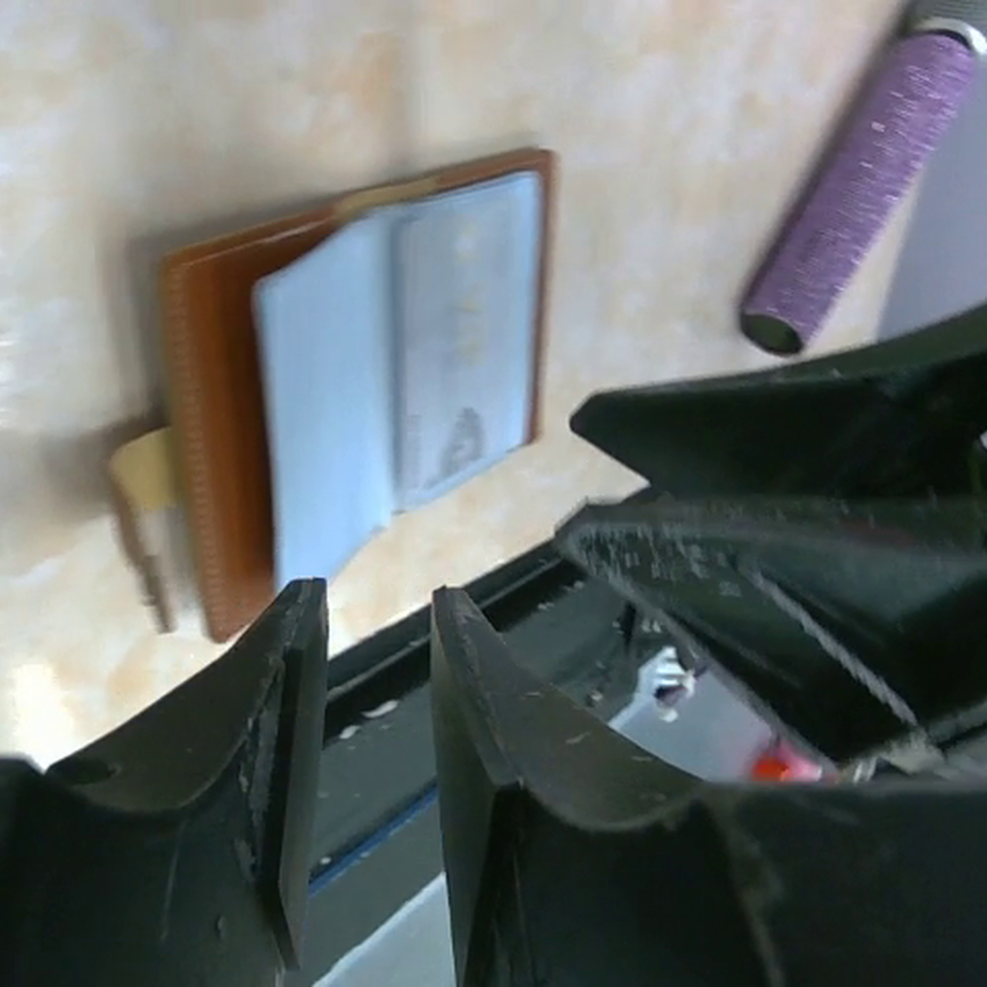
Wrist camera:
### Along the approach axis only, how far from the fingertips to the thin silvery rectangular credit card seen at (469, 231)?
Around 147 mm forward.

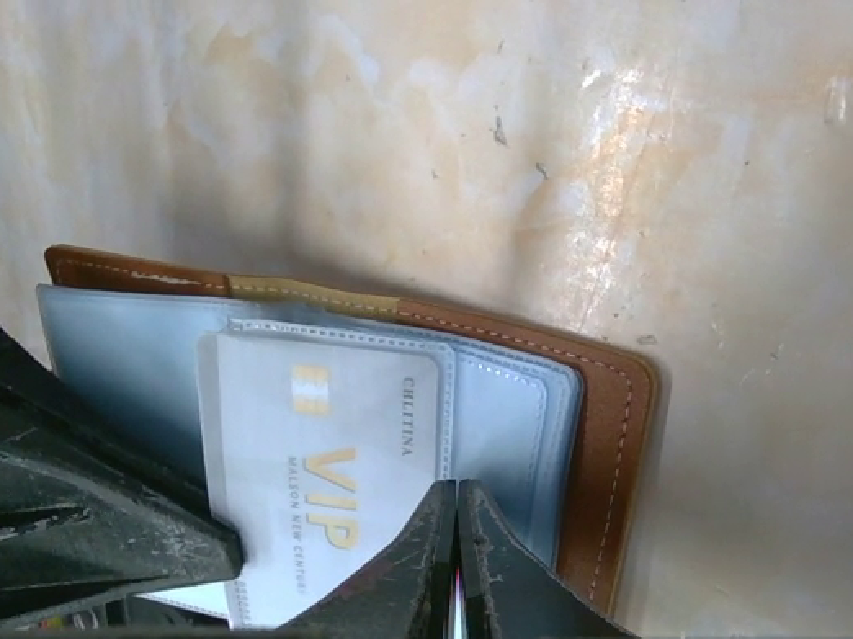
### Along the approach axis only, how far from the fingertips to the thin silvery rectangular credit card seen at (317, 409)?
Around 18 mm forward.

